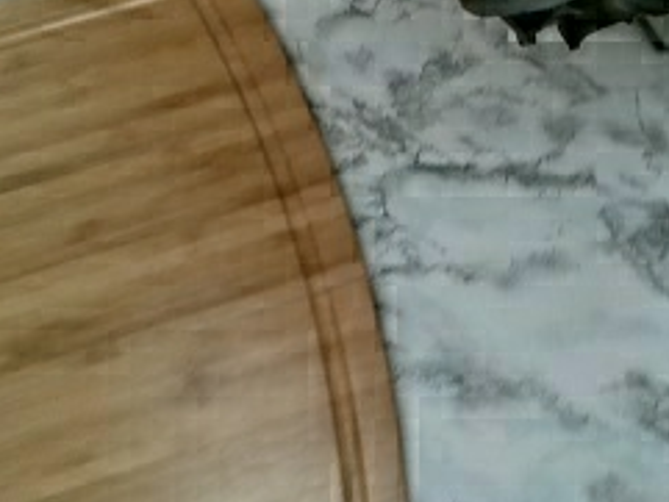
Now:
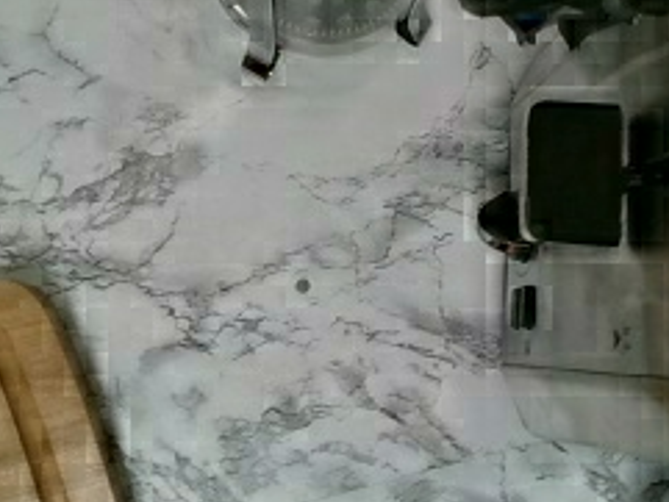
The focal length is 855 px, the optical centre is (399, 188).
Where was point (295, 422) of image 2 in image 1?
[451, 72]
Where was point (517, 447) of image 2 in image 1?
[651, 84]
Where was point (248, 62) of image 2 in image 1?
out of view
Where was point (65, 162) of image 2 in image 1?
out of view
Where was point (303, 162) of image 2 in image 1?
out of view
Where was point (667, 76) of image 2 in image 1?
out of view
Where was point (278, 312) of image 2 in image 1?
out of view
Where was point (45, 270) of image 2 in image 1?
out of view
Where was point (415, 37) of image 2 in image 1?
out of view
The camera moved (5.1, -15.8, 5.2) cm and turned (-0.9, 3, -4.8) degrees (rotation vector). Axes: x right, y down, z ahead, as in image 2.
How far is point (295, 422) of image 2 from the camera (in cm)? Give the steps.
Match in image 1: (451, 72)
Lens distortion: small
Corrected for the turn = (451, 72) rotated by (0.9, -3, 4.8) degrees = (416, 61)
Disparity in y = 61 - 422 = -361 px
Pixels from centre = 61 - 188 = -127 px
Depth = (focal length * move down - pixels from centre * move ahead) / disparity = (855 * (-15.8) - (-127) * 5.2) / (-361) = (-13509 - (-660.4)) / (-361) = -12848.6 / (-361) = 35.6 cm
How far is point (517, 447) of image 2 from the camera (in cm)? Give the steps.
Match in image 1: (651, 84)
Lens distortion: small
Corrected for the turn = (651, 84) rotated by (0.9, -3, 4.8) degrees = (612, 91)
Disparity in y = 91 - 447 = -356 px
Pixels from centre = 91 - 188 = -97 px
Depth = (focal length * move down - pixels from centre * move ahead) / disparity = (855 * (-15.8) - (-97) * 5.2) / (-356) = (-13509 - (-504.4)) / (-356) = -13004.6 / (-356) = 36.5 cm
